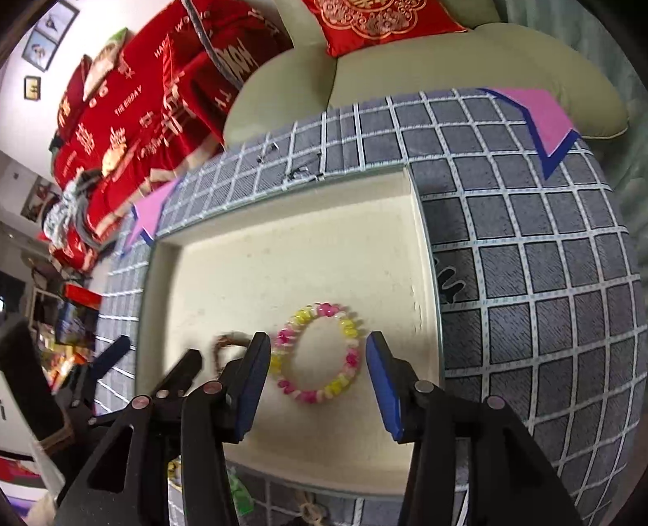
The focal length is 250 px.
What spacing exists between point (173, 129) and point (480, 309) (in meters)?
0.883

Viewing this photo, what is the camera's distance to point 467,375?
0.132 meters

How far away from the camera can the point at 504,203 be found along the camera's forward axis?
158 mm

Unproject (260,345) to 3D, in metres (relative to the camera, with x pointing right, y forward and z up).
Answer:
(-0.028, 0.104, -0.036)

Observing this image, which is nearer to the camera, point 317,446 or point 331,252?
point 317,446

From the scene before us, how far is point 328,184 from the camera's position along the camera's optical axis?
7.26 inches

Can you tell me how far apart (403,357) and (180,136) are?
0.846 meters

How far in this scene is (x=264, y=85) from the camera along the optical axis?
0.485 metres

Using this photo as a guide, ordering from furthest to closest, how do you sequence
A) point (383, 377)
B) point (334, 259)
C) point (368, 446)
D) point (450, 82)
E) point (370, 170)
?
point (450, 82) > point (334, 259) > point (370, 170) > point (368, 446) > point (383, 377)

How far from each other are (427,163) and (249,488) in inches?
12.86

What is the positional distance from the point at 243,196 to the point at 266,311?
5.45 inches

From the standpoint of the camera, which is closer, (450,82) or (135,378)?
(135,378)

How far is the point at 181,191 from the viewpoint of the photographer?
1.122 ft

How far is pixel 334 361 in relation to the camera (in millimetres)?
164

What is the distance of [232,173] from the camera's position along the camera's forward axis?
294 mm

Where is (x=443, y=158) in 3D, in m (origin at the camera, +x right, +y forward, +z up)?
(0.104, 0.190, 0.091)

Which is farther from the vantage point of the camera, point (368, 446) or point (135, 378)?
point (135, 378)

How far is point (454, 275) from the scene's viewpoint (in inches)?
6.21

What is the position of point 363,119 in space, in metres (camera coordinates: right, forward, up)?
(0.043, 0.240, 0.155)

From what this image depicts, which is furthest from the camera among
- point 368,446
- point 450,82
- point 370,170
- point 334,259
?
point 450,82

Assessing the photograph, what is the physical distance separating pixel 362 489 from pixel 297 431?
0.070 m

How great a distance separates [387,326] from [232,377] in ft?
0.363

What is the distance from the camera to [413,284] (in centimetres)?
16.6
